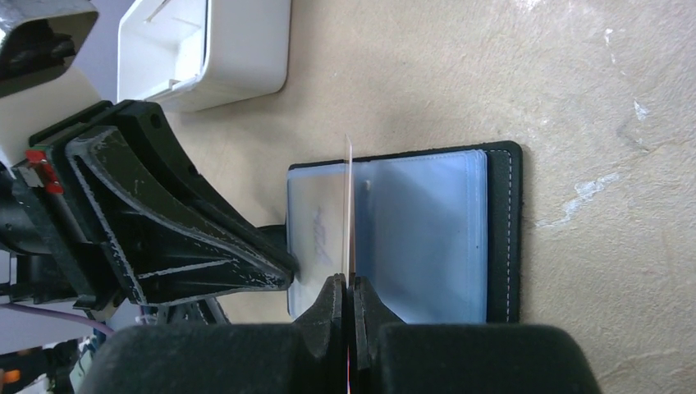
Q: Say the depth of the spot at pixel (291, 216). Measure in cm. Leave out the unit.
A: 22.2
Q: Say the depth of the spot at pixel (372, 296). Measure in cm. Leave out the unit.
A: 10.8
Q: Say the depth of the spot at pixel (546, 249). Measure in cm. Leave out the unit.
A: 12.8
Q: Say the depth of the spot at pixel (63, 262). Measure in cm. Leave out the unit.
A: 16.8
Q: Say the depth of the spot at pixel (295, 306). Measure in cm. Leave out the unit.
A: 22.0
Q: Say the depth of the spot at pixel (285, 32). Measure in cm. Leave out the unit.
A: 24.6
